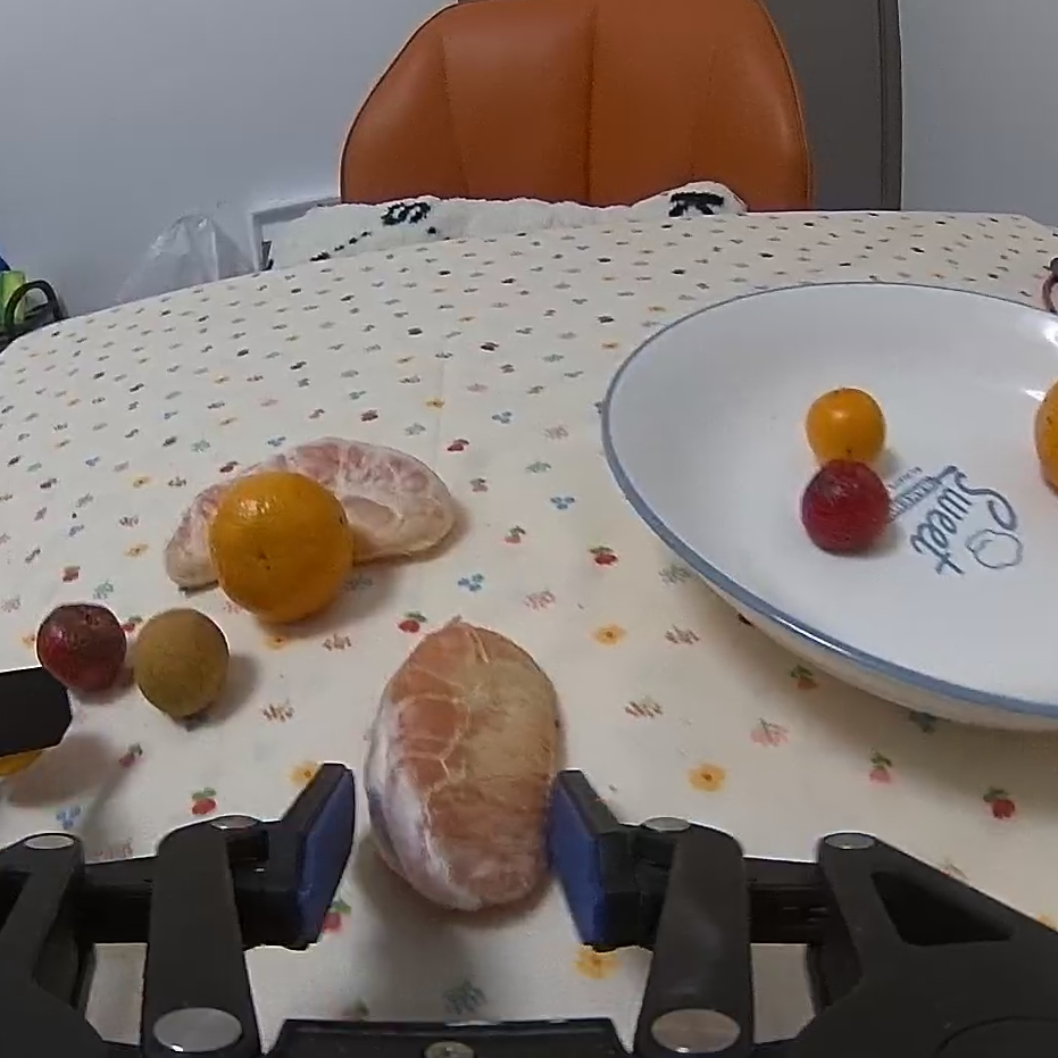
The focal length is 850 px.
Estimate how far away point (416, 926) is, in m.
0.152
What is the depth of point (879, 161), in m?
1.449
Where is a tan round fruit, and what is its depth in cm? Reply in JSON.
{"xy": [181, 650], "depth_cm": 20.0}
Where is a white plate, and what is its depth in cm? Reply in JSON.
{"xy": [1014, 619], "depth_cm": 17.8}
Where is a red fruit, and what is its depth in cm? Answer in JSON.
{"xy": [843, 502], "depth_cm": 19.8}
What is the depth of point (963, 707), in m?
0.130
